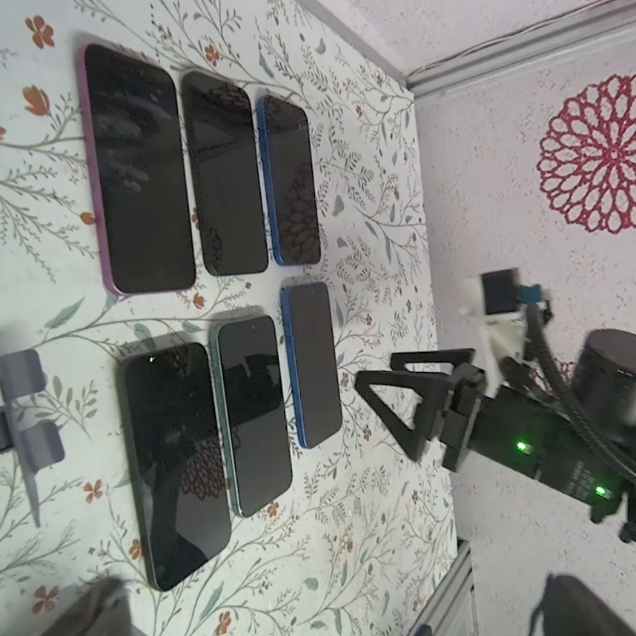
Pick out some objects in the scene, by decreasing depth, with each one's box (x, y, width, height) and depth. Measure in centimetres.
1. black smartphone: [282, 282, 60, 166], 48.9 cm
2. black smartphone: [257, 96, 64, 169], 47.4 cm
3. black smartphone: [211, 316, 82, 201], 41.2 cm
4. black smartphone: [182, 73, 86, 203], 40.0 cm
5. black smartphone: [119, 344, 112, 247], 33.8 cm
6. black smartphone: [80, 44, 116, 250], 32.7 cm

